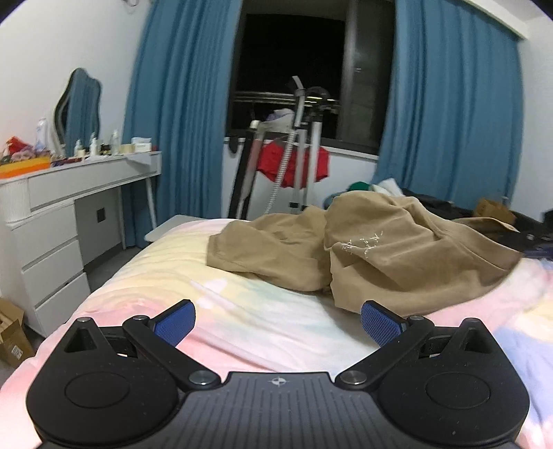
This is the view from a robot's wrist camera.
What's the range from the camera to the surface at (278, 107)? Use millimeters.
Approximately 2001 mm.
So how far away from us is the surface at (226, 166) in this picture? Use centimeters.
180.9 cm, roughly.
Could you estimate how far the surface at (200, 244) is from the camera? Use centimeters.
48.9 cm.
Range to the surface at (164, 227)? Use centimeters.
I'd estimate 124.7 cm.
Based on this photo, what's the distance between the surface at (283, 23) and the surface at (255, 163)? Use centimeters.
Close to 140.9 cm.
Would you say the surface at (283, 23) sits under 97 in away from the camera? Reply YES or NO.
YES
